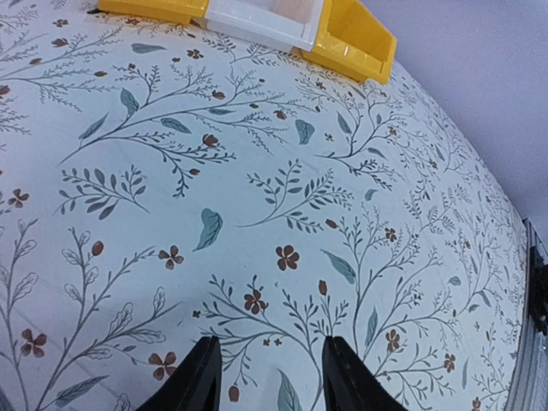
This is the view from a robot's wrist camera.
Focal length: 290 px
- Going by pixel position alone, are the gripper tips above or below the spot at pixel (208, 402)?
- above
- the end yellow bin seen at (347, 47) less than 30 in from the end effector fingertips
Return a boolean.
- true
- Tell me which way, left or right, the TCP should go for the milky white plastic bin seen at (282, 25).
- right
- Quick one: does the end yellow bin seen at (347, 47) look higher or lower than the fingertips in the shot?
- higher
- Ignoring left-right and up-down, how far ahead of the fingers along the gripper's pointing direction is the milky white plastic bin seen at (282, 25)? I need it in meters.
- 0.258 m
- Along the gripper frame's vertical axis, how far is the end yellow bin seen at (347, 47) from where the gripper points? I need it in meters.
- up by 0.120 m
